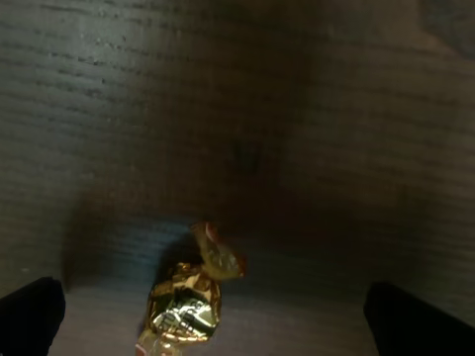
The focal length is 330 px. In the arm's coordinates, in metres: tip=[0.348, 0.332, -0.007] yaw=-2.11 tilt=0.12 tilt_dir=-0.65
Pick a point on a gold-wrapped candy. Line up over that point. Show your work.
Gold-wrapped candy: at (185, 297)
Spot straight below the gripper: (218, 280)
Offset right in the image ~ -0.009 m
Offset up in the image ~ 0.002 m
Image right, in the arm's axes = (cos(yaw), sin(yaw)) = (cos(-2.11), sin(-2.11)) = (-0.513, -0.858)
Image up, in the arm's axes = (-sin(yaw), cos(yaw)) = (0.858, -0.513)
Move = offset right * image right + offset up * image up = -0.009 * (-0.513, -0.858) + 0.002 * (0.858, -0.513) = (0.006, 0.007) m
New position = tip + move = (0.348, 0.332) + (0.006, 0.007) = (0.354, 0.339) m
Distance to move = sqrt(0.006**2 + 0.007**2) = 0.009 m
Already lined up (within 0.02 m)? 0.009 < 0.02, so yes
